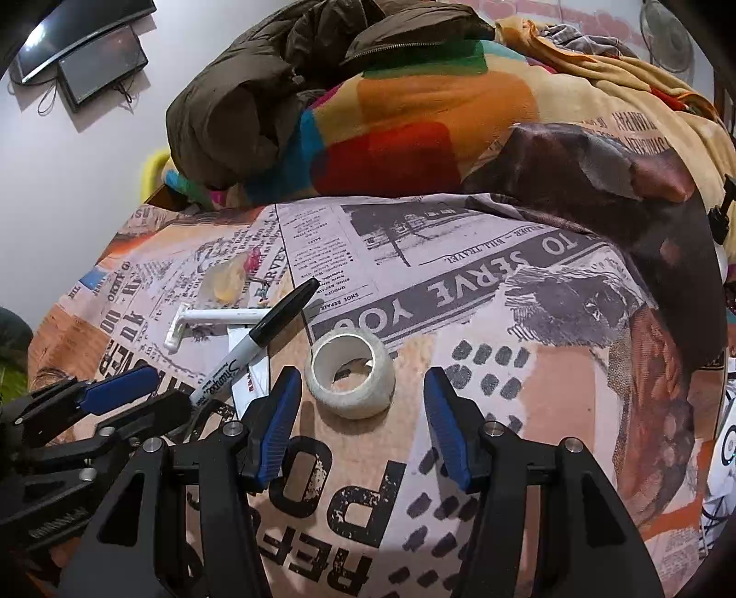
[request] Give the depth of pixel (169, 196) relative to the camera. Reply in plain English.
[reply] Looks like 0.572 metres.
[request] What's the depth of pixel (325, 498) in this frame? Reply in plain English.
[reply] It's 0.104 metres away.
[request] Between pixel (398, 384) and pixel (250, 151), what's the distance? Reply in plain English.
[reply] Around 0.257 metres.
[request] Check which of pixel (287, 111) and pixel (398, 384) is farther from the camera. Reply in plain English.
[reply] pixel (287, 111)
[request] Which is more close to camera, pixel (230, 115) or pixel (250, 151)? Reply in plain English.
[reply] Looks like pixel (230, 115).
[request] What's the distance from my viewpoint to pixel (481, 420)? Reply in plain English.
[reply] I'd say 0.080 metres.
